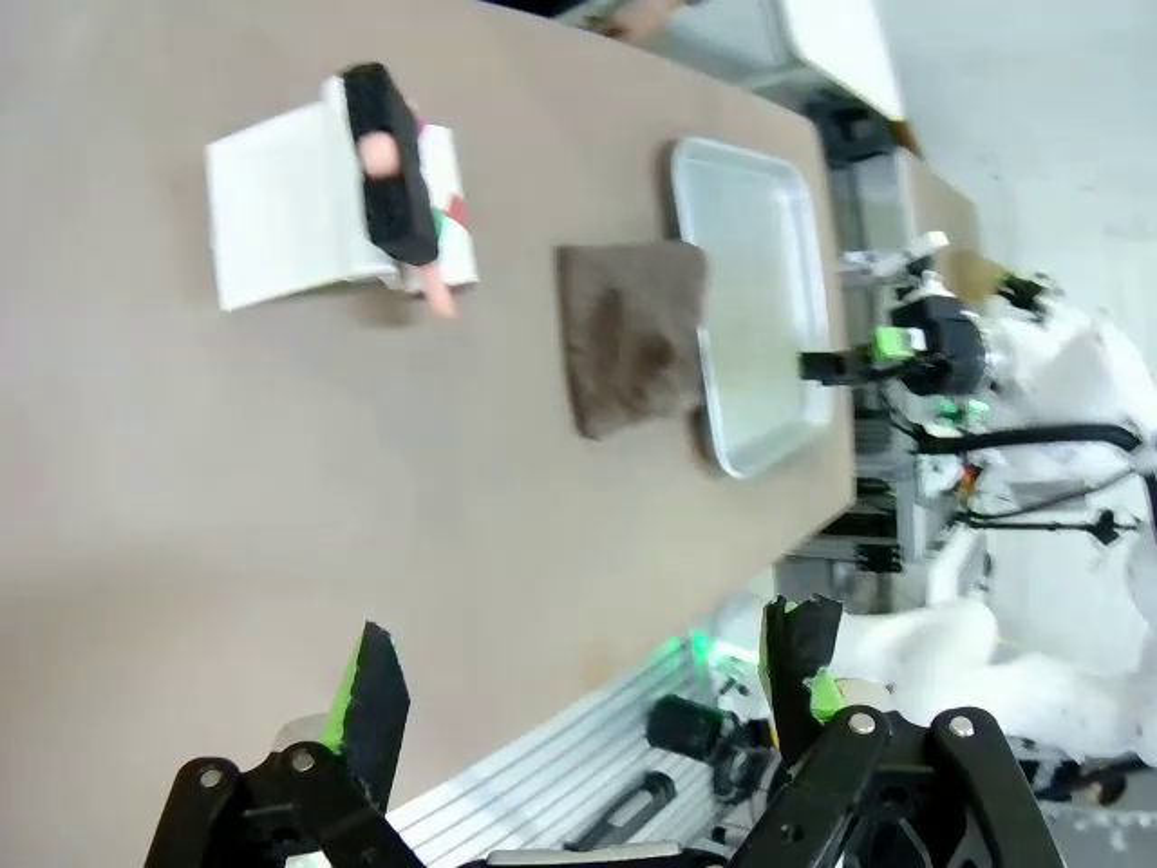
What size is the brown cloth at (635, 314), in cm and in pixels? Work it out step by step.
True size: about 15.3 cm
Opposite edges: (630, 245), (643, 418)
Size in the image = sqrt((643 - 630)^2 + (418 - 245)^2) = 173 px
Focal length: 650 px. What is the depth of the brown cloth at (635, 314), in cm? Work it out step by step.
Depth = focal length * true size / size in the image = 650 * 15.3 / 173 = 57.5 cm
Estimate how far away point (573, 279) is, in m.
0.51
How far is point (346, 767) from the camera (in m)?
0.09
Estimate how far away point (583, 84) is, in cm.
52.2
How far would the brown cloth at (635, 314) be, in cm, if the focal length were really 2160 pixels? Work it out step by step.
Depth = focal length * true size / size in the image = 2160 * 15.3 / 173 = 191.0 cm
